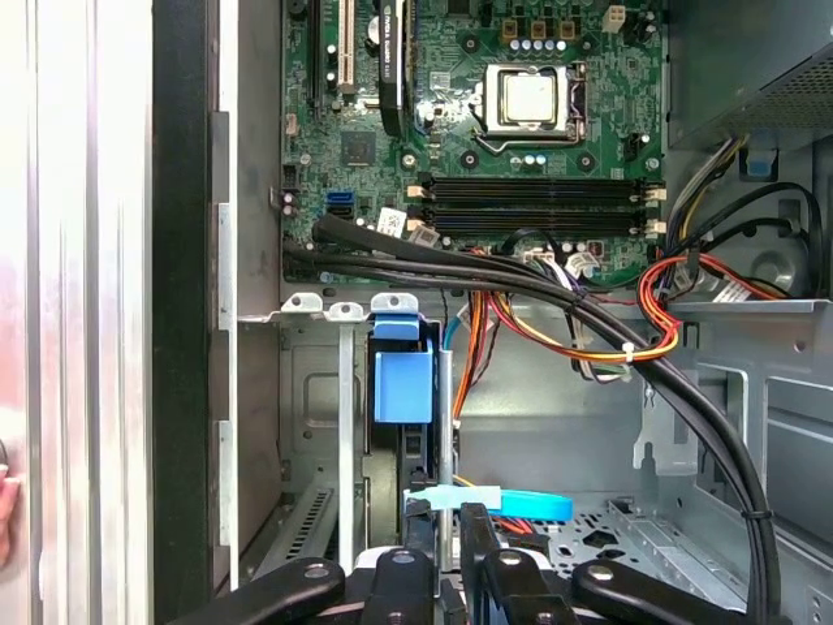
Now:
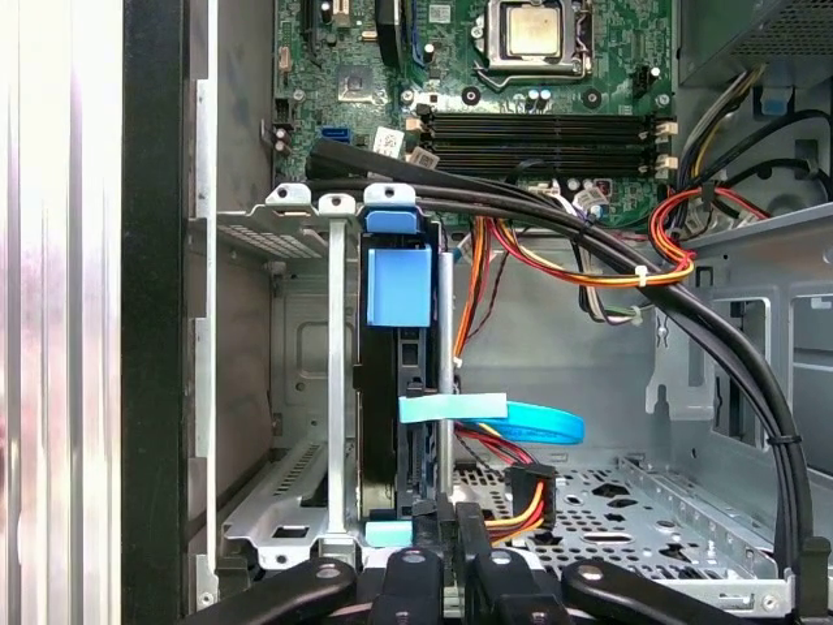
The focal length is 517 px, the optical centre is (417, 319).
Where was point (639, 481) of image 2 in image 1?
[627, 529]
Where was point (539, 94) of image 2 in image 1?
[535, 158]
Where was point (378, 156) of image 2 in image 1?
[381, 236]
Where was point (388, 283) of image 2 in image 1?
[393, 384]
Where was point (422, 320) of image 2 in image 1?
[424, 417]
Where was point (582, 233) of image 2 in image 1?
[574, 306]
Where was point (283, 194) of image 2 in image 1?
[297, 302]
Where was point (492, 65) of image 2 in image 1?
[490, 131]
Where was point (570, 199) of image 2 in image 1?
[564, 263]
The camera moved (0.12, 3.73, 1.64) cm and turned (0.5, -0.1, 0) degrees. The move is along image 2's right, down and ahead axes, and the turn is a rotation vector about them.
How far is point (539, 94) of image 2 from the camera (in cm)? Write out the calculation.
Same point in image 1: (535, 158)
Lens distortion: small
Without the rotation = (535, 158) rotated by (-0.5, 0.1, 0) degrees = (536, 163)
Shift in y = 163 - 94 = 69 px
Pixels from centre = 163 - 319 = -156 px
Depth = (focal length · move down - pixels from centre · move ahead) / shift = (517 · 3.73 - (-156) · 1.64) / 69 = (1928.41 - (-255.84)) / 69 = 2184.25 / 69 = 31.7 cm
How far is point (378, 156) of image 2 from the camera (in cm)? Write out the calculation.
Same point in image 1: (381, 236)
Lens distortion: small
Without the rotation = (381, 236) rotated by (-0.5, 0.1, 0) degrees = (382, 241)
Shift in y = 241 - 156 = 85 px
Pixels from centre = 241 - 319 = -78 px
Depth = (focal length · move down - pixels from centre · move ahead) / shift = (517 · 3.73 - (-78) · 1.64) / 85 = (1928.41 - (-127.92)) / 85 = 2056.33 / 85 = 24.2 cm
